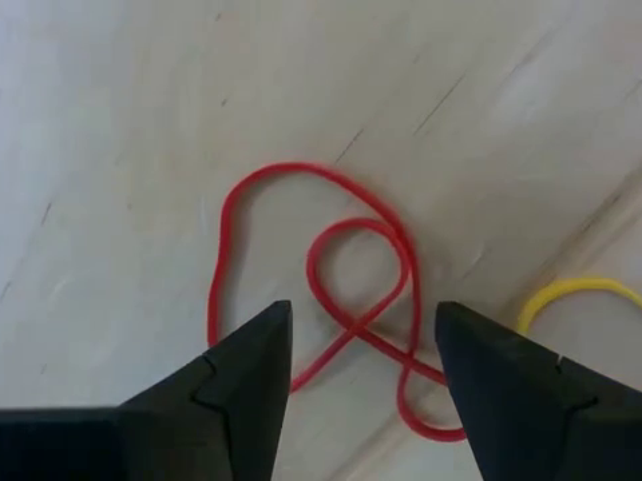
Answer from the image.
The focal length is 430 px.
Which of the point at (526, 380) and the point at (532, 185) is the camera farther from?
The point at (532, 185) is farther.
Give an estimate of the distance between the point at (352, 274) and the point at (532, 185).
About 0.044 metres, straight-line.
How much distance separates the camera from the point at (352, 274)?
Somewhere near 0.102 metres.
